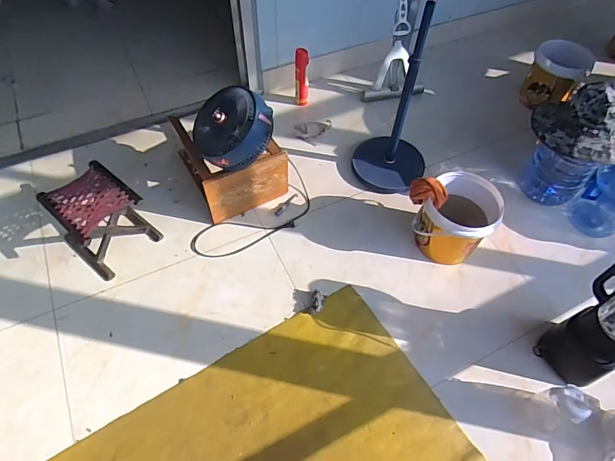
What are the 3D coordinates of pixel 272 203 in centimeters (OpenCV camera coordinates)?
(-13.7, -10.5, 157.1)

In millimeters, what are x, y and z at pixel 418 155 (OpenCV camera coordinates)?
(487, -330, 1776)

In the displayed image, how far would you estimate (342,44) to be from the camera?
185.1cm

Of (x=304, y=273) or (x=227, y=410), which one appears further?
(x=304, y=273)

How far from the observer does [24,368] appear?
1.180 metres

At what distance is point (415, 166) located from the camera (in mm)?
1763

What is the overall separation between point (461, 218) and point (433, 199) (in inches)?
11.69

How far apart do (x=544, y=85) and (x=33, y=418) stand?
2401mm

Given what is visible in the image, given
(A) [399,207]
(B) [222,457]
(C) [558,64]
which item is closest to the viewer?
(B) [222,457]

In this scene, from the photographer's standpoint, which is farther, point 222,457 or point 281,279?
point 281,279

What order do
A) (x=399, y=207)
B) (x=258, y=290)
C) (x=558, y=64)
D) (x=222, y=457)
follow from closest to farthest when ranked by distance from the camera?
(x=222, y=457) < (x=258, y=290) < (x=399, y=207) < (x=558, y=64)

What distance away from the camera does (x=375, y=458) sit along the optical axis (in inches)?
43.66

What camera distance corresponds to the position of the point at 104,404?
3.759 feet

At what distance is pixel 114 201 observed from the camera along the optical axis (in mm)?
1299

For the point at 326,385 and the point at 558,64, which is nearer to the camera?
the point at 326,385

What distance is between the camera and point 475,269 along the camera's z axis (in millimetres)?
1472

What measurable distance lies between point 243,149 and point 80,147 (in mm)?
802

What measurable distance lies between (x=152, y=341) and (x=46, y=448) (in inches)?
14.53

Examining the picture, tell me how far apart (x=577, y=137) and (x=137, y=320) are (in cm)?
164.8

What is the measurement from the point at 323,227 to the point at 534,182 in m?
0.924

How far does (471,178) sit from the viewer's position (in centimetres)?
155.5

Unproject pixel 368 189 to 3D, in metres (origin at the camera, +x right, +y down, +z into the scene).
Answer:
(0.250, -0.170, 1.657)

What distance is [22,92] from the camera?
1.761 m
